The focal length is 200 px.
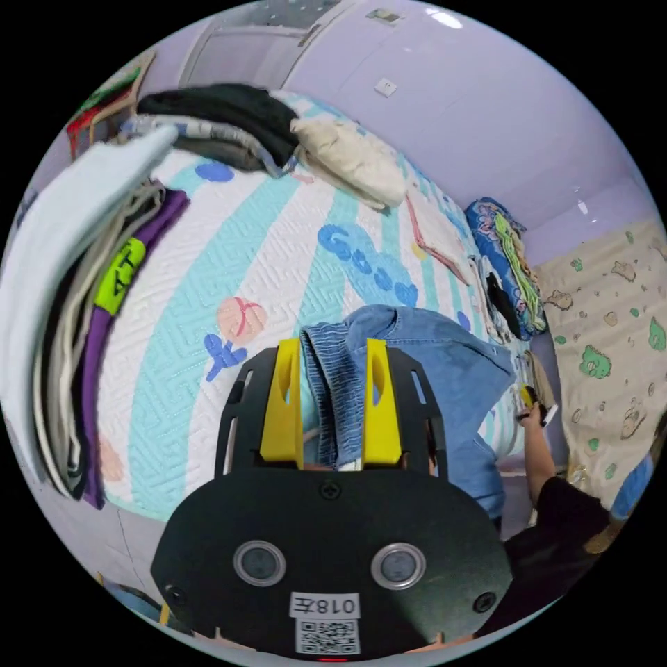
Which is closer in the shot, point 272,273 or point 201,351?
point 201,351

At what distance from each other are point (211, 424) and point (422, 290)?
0.59 meters

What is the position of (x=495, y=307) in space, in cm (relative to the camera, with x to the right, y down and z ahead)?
(80.6, -16.5, 78.2)

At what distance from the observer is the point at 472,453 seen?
1.401ft

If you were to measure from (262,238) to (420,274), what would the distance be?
468 millimetres

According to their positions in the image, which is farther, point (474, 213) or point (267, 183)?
point (474, 213)

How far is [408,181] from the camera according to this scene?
0.82 m

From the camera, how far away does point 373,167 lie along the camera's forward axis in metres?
0.45

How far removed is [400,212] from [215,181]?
0.62m

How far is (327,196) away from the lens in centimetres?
42.9

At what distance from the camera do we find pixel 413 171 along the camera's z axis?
1.05m

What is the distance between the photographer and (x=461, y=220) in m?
1.24

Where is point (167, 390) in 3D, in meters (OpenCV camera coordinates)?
(-0.189, 0.056, 0.166)

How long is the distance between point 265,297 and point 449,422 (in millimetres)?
448

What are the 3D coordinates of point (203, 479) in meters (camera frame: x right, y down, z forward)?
(-0.156, 0.163, 0.162)

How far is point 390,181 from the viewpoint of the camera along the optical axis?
1.524ft

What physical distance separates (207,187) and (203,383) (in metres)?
0.35

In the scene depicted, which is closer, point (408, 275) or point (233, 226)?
point (233, 226)

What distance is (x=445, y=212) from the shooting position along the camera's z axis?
1058 millimetres

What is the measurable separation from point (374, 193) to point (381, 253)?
19.8 centimetres

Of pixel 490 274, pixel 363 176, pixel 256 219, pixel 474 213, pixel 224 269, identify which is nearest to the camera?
pixel 224 269

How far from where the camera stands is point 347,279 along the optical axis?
378mm

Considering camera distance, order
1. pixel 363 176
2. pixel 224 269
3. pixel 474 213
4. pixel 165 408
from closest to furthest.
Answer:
1. pixel 165 408
2. pixel 224 269
3. pixel 363 176
4. pixel 474 213
